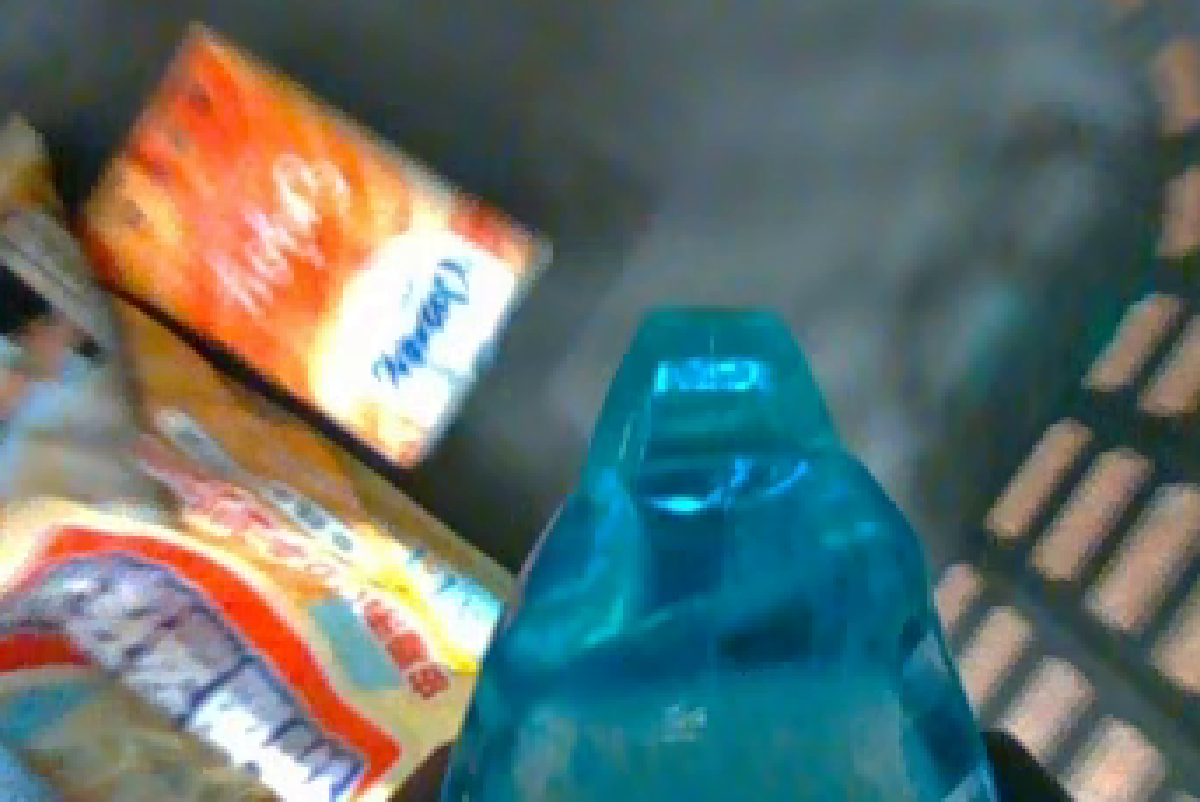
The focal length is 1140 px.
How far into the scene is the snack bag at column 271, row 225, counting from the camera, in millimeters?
Somewhere near 212 mm.
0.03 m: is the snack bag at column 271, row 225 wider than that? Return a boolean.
True
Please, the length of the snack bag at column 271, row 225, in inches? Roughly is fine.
About 3 in, I think.
